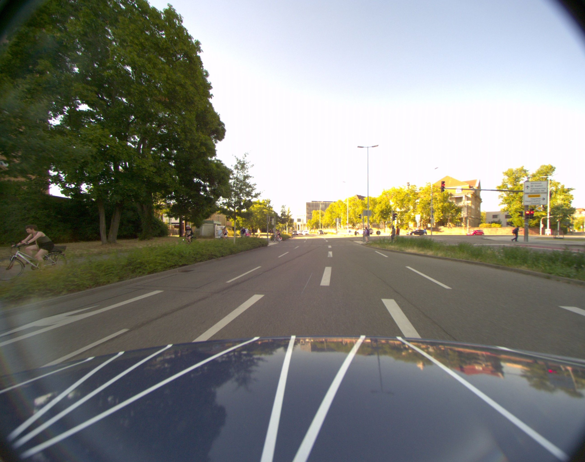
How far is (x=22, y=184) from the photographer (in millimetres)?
4317

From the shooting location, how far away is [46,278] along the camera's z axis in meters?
5.70

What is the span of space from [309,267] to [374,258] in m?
4.32

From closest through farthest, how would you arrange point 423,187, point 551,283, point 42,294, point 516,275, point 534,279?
point 42,294, point 551,283, point 534,279, point 516,275, point 423,187

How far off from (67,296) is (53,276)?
50.4 inches

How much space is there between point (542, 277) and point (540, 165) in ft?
355

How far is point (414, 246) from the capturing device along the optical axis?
1594 cm

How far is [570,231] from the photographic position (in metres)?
72.3

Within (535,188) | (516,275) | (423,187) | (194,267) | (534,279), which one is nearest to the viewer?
(534,279)

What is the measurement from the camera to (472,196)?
7656cm

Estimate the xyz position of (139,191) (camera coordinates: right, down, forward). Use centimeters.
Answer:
(-1007, -271, 1339)

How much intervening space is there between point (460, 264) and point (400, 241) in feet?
30.9

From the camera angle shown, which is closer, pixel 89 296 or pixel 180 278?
pixel 89 296

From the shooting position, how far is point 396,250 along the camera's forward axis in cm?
1356

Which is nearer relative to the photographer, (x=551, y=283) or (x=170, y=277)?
(x=551, y=283)

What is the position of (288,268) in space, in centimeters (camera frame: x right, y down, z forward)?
(-22, 156, 914)

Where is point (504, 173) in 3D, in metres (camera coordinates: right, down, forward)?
(72.49, -20.56, 70.66)

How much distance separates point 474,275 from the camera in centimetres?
701

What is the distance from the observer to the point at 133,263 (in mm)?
7574

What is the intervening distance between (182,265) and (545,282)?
39.9 feet

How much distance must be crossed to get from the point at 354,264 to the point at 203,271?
6.88 metres

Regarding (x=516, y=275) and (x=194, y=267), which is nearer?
(x=516, y=275)

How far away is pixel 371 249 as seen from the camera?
1634 cm
